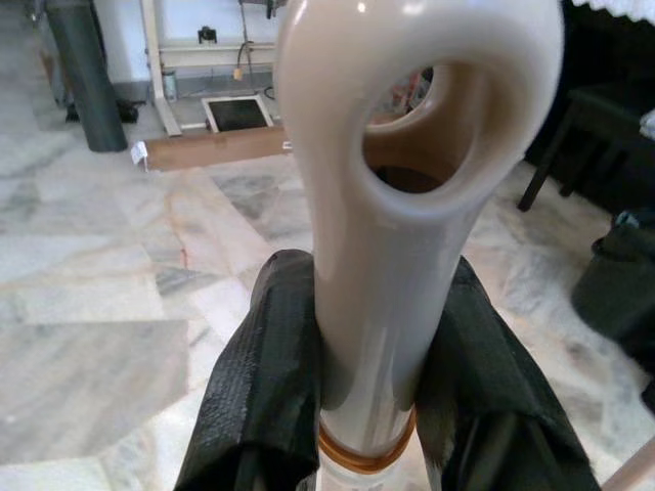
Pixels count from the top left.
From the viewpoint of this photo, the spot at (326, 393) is 77 millimeters away.
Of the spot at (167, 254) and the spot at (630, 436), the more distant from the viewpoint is the spot at (167, 254).
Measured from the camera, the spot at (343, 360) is 68 millimeters away.
